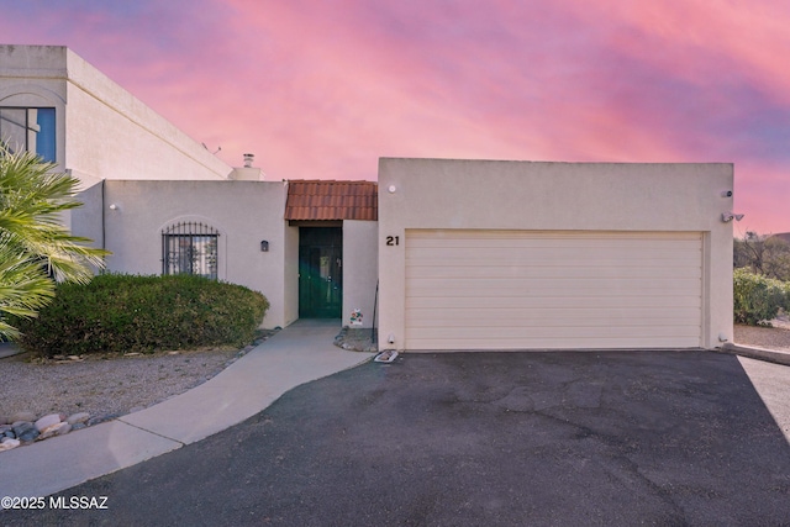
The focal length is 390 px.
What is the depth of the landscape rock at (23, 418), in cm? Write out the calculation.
Edges: (8, 419), (35, 416)
Physical span ≈ 30.9 cm
Span in the image = sqrt((35 - 8)^2 + (419 - 416)^2) = 27 px
Distance = focal length * physical span / span in the image = 390 * 30.9 / 27 = 446.3 cm
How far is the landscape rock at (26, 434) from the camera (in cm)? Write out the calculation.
Edges: (18, 425), (32, 441)
Physical span ≈ 22.6 cm
Span in the image = sqrt((32 - 18)^2 + (441 - 425)^2) = 21 px
Distance = focal length * physical span / span in the image = 390 * 22.6 / 21 = 419.7 cm
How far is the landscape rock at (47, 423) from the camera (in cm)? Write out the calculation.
Edges: (35, 427), (59, 414)
Physical span ≈ 29.5 cm
Span in the image = sqrt((59 - 35)^2 + (427 - 414)^2) = 27 px
Distance = focal length * physical span / span in the image = 390 * 29.5 / 27 = 426.1 cm
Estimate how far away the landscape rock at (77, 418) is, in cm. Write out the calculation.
Edges: (66, 421), (90, 415)
Physical span ≈ 27.5 cm
Span in the image = sqrt((90 - 66)^2 + (421 - 415)^2) = 25 px
Distance = focal length * physical span / span in the image = 390 * 27.5 / 25 = 429.0 cm
